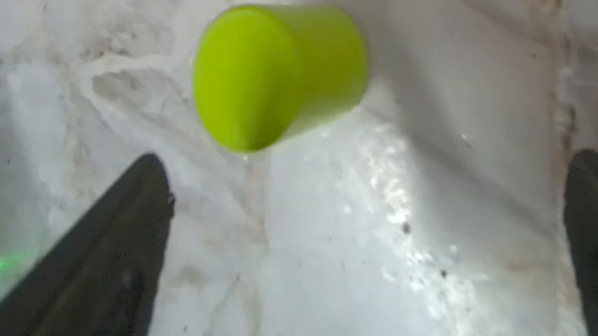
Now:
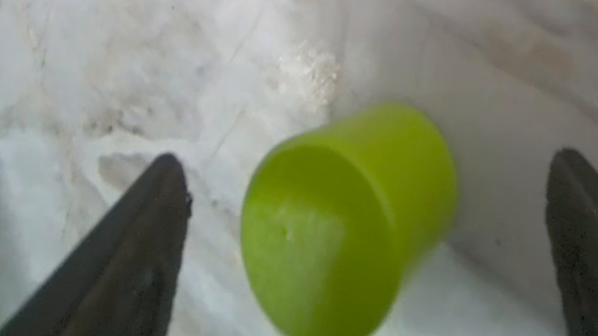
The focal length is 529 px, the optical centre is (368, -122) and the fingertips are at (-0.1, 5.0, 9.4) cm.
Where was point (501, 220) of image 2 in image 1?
[399, 84]
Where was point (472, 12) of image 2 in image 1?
out of view
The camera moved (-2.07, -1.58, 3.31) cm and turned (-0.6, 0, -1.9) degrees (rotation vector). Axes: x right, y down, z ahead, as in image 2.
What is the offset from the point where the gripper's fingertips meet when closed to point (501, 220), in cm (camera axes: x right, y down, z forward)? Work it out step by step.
Match in image 1: (399, 84)
Lens distortion: small
Without the rotation = (399, 84) rotated by (0.6, 0, 1.9) degrees = (392, 79)
Shift in y = 79 - 220 = -141 px
Pixels from centre = 79 - (-122) = 201 px
Depth = (focal length × move down - pixels from centre × move ahead) / shift = (529 × (-1.58) - 201 × 3.31) / (-141) = (-835.82 - 665.31) / (-141) = -1501.13 / (-141) = 10.6 cm
Right of the camera ≈ 2.7 cm
Down from the camera ≈ 6.4 cm
From the fingertips = (right, down, depth) - fingertips = (2.7, 6.4, 10.6) - (-0.1, 5.0, 9.4) = (2.8, 1.4, 1.2) cm
Between the fingers? maybe
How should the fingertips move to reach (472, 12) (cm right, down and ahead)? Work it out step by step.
Match in image 1: out of view, so can't triangulate
Estimated depth ≈ 11.9 cm
Right of the camera ≈ 2.3 cm
Down from the camera ≈ 2.8 cm
From the fingertips = (right, down, depth) - fingertips = (2.3, 2.8, 11.9) - (-0.1, 5.0, 9.4) = (2.4, -2.2, 2.5) cm
Between the fingers? no
